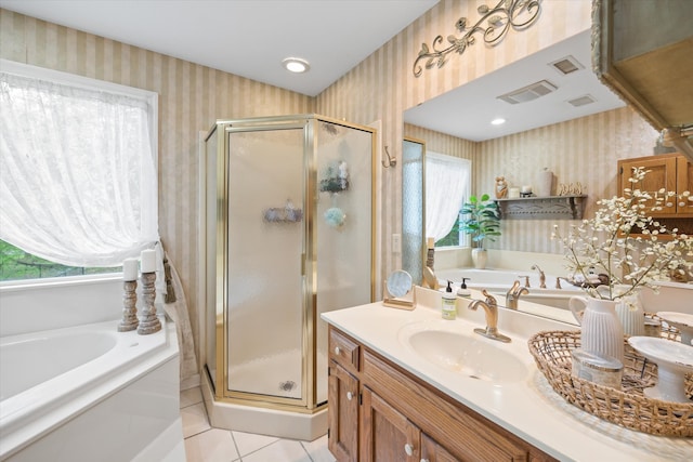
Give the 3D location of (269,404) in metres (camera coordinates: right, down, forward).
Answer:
(-0.50, 1.12, 1.81)

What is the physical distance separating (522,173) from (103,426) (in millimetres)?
2128

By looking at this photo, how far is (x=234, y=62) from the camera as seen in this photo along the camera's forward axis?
2.17 meters

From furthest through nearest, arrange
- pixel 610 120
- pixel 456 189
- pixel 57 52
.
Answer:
pixel 57 52 → pixel 456 189 → pixel 610 120

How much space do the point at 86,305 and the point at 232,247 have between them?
1.08 metres

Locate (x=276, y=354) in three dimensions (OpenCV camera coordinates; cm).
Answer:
(-47, 84, 190)

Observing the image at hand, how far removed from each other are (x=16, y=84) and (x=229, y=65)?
126 centimetres

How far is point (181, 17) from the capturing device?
171 centimetres

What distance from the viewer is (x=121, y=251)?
1973 mm

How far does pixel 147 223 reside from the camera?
2.04 meters

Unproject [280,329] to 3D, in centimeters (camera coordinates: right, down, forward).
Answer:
(-44, 66, 189)

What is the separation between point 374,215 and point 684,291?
145 cm

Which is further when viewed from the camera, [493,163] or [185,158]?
[185,158]

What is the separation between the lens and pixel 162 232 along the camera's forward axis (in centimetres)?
212

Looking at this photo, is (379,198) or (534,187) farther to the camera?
(379,198)

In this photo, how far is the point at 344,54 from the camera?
2.03 meters

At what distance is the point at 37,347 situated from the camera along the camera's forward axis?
1.66 meters

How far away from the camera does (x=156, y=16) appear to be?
1703 millimetres

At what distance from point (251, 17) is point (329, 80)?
83 centimetres

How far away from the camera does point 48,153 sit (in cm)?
176

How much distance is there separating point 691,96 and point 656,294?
0.71 m

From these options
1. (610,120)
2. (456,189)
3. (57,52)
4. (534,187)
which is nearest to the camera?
(610,120)

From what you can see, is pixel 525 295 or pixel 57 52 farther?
pixel 57 52
